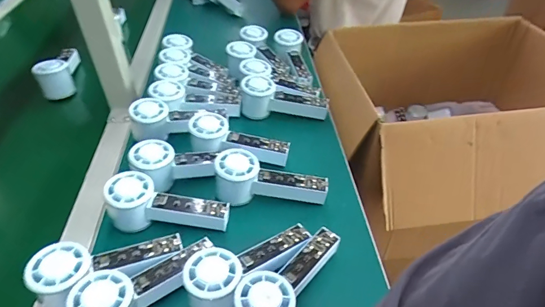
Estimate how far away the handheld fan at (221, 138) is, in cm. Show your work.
Edge pixels: (188, 129), (289, 147)
True span: about 15.7 cm
Apparent span = sqrt((289 - 188)^2 + (147 - 129)^2) = 103 px
Focal length: about 370 px
Distance = focal length * true span / apparent span = 370 * 15.7 / 103 = 56.4 cm
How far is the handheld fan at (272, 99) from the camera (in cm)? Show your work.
Edge pixels: (241, 99), (327, 100)
True span: about 15.0 cm
Apparent span = sqrt((327 - 241)^2 + (100 - 99)^2) = 86 px
Distance = focal length * true span / apparent span = 370 * 15.0 / 86 = 64.5 cm
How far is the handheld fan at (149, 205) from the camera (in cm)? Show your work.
Edge pixels: (105, 204), (229, 204)
True span: about 15.9 cm
Apparent span = 229 - 105 = 124 px
Distance = focal length * true span / apparent span = 370 * 15.9 / 124 = 47.4 cm
